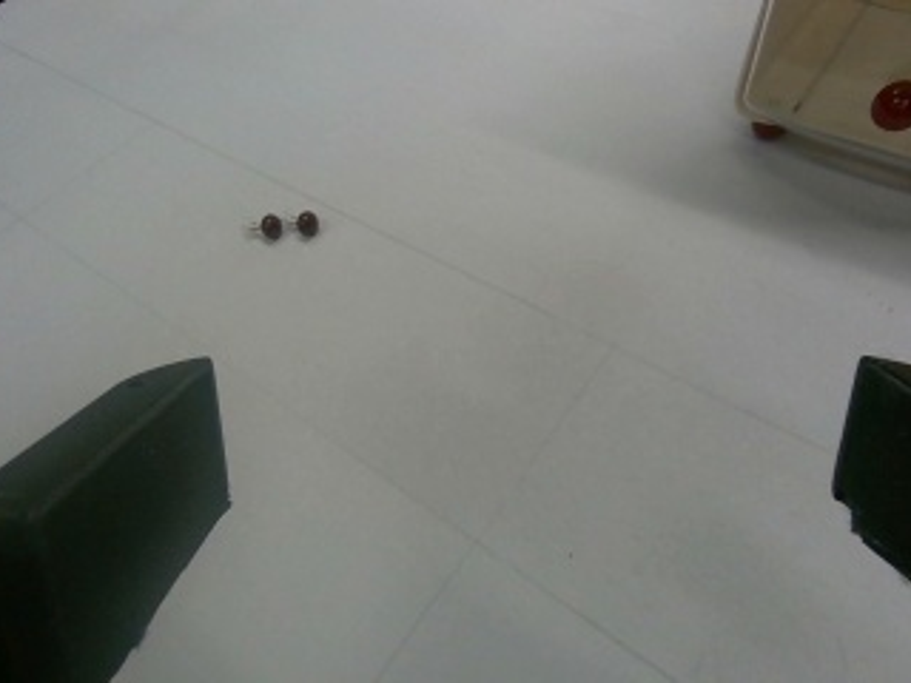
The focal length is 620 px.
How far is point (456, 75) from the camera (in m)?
0.36
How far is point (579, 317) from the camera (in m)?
0.25
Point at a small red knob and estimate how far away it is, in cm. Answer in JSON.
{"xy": [901, 101], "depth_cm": 22.2}
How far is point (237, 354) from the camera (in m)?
0.26
